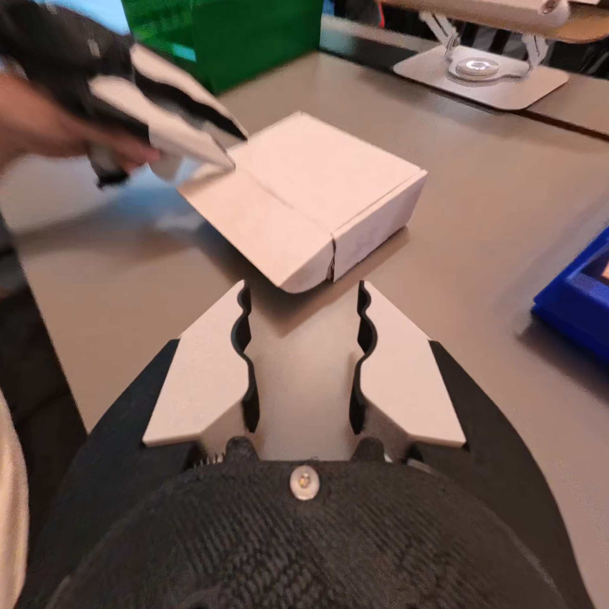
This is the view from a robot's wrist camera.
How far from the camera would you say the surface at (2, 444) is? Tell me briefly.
The depth of the surface at (2, 444) is 0.210 m.
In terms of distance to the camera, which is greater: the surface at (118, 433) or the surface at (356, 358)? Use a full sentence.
Of the surface at (118, 433) and the surface at (356, 358), the more remote from the camera is the surface at (356, 358).
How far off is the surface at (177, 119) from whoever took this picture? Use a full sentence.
Looking through the camera, the surface at (177, 119) is about 0.199 m away.
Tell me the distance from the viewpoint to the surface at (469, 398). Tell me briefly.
The surface at (469, 398) is at a depth of 0.070 m.
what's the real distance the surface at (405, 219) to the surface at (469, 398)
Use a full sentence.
From the surface at (405, 219) to the surface at (469, 398) it is 0.200 m.
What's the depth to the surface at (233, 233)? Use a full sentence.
From where the picture was taken, the surface at (233, 233) is about 0.198 m away.
